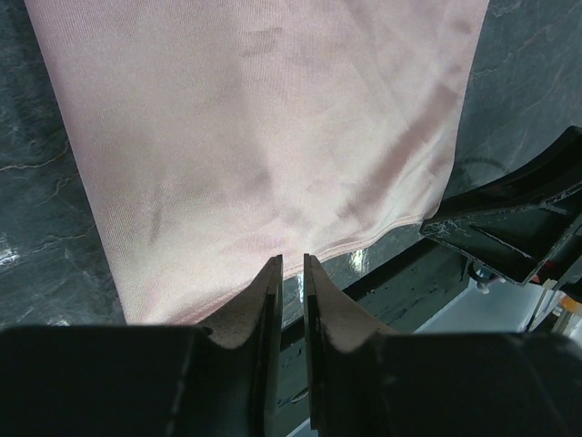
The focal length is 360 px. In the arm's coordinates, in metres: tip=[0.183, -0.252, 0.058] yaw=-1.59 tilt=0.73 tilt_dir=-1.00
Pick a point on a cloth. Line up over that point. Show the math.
Cloth: at (243, 132)
Where the gripper would land: (234, 218)
Error right in the picture ~ 0.008 m
Error up in the picture ~ 0.043 m
Picture right, in the arm's axes = (cos(yaw), sin(yaw)) = (cos(-1.59), sin(-1.59)) = (-0.019, -1.000)
Picture up, in the arm's axes = (-sin(yaw), cos(yaw)) = (1.000, -0.019)
Move = error right * picture right + error up * picture up = 0.008 * (-0.019, -1.000) + 0.043 * (1.000, -0.019) = (0.043, -0.009) m
Goal = tip + move = (0.183, -0.252) + (0.043, -0.009) = (0.226, -0.261) m
Length of the move = sqrt(0.043**2 + (-0.009)**2) = 0.044 m
Lined up before moving (within 0.02 m)? 0.044 >= 0.02, so no
